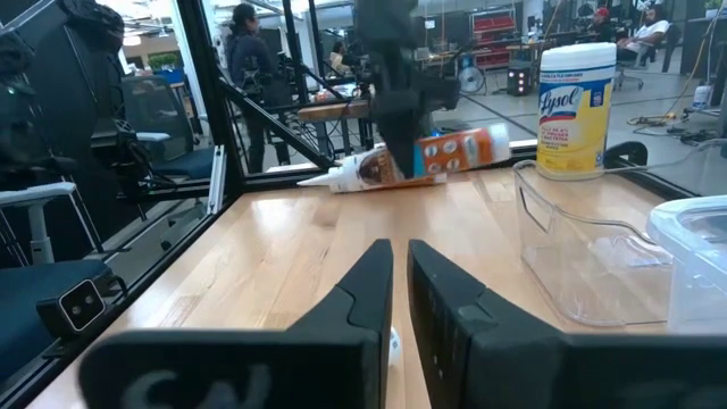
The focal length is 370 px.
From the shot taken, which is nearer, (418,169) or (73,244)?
(418,169)

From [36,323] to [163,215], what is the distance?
7.826 feet

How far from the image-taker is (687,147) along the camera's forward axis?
3025 mm

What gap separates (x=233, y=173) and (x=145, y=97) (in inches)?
95.34

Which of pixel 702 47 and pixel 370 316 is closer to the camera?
pixel 370 316

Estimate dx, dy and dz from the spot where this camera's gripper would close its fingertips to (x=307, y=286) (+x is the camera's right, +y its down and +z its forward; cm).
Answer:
(-7.7, 7.7, 32.3)

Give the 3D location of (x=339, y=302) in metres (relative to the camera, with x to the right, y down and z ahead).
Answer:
(-0.005, 0.018, 0.068)

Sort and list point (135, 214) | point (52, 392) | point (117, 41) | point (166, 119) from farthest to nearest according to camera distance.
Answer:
point (135, 214) → point (166, 119) → point (117, 41) → point (52, 392)

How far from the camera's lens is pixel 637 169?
592mm

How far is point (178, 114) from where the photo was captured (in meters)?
2.89

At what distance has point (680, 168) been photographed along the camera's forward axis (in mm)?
572

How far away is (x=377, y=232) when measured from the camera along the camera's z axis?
0.54 m

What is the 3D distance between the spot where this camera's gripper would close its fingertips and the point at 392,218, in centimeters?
46.7

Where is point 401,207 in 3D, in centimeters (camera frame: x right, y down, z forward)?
(6.2, 0.4, 61.2)

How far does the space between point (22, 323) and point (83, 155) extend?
85.40 inches

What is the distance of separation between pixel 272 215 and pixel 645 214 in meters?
0.56

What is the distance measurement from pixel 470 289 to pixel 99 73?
0.86 meters

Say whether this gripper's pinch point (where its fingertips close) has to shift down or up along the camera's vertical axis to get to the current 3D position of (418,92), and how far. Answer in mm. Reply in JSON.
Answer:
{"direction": "up", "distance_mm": 160}

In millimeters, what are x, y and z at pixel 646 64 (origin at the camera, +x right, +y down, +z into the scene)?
(3084, -1533, 3975)

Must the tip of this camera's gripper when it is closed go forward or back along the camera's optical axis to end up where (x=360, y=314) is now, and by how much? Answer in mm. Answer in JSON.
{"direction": "back", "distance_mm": 45}

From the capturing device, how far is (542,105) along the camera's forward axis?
0.62 meters

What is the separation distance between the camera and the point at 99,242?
8.797 feet

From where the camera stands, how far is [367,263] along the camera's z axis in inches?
3.45

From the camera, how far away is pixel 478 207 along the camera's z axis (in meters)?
0.57

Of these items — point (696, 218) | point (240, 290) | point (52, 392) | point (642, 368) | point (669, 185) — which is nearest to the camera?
point (642, 368)

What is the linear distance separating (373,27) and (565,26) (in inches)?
189.28

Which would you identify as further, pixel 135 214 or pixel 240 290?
pixel 135 214
